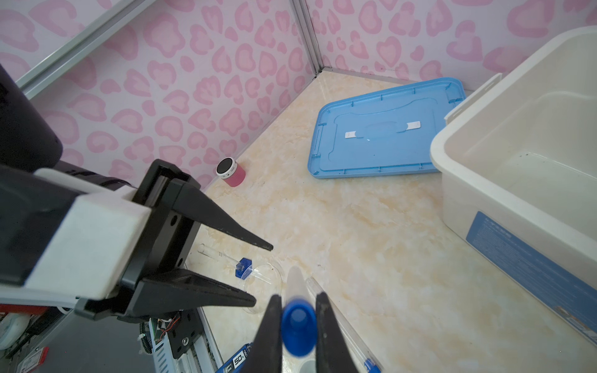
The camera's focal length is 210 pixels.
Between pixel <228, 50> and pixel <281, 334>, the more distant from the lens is pixel <228, 50>.
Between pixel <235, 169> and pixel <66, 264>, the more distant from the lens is pixel <235, 169>.
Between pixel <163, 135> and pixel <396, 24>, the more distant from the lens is pixel <163, 135>.
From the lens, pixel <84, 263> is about 2.9 in away.
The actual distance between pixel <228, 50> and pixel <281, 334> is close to 27.9 in.
